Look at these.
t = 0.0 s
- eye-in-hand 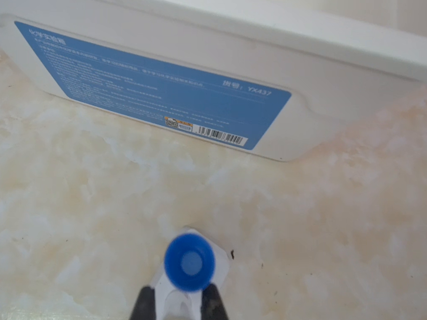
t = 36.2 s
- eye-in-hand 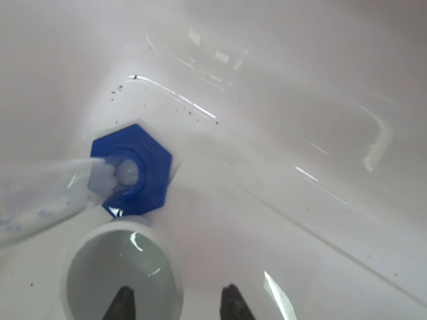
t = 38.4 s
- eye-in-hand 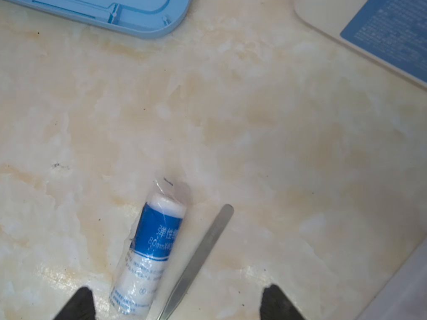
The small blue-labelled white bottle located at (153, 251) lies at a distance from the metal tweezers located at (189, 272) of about 4.1 centimetres.
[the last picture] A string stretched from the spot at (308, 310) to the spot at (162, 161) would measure 16.1 centimetres.
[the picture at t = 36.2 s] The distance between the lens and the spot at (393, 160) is 13.6 centimetres.
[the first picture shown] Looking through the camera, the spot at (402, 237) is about 27.9 centimetres away.
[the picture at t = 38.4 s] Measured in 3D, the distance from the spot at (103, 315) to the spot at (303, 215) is 18.5 centimetres.
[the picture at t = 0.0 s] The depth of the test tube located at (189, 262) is 9.5 centimetres.
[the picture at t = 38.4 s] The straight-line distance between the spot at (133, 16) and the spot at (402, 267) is 29.9 centimetres.
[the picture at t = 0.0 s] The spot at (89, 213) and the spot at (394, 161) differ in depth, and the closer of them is the spot at (89, 213).
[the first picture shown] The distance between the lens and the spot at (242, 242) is 25.5 centimetres.
